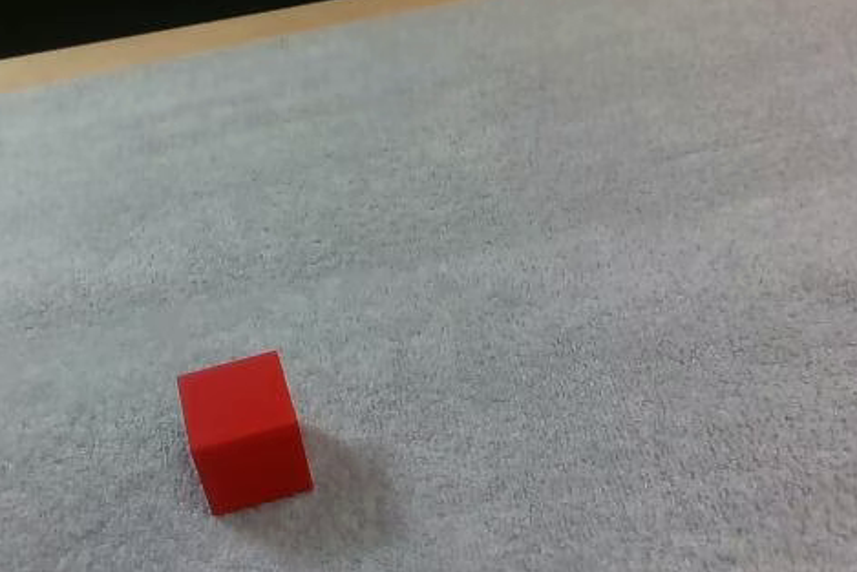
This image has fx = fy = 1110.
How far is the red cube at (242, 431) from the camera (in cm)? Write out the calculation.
True size ≈ 5.1 cm
Edge pixels: (224, 363), (261, 501)
Apparent size = √((261 - 224)² + (501 - 363)²) = 143 px
Distance = focal length · true size / apparent size = 1110 · 5.1 / 143 = 39.6 cm
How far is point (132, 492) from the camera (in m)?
0.414
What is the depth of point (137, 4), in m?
0.725
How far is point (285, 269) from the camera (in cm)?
50.0
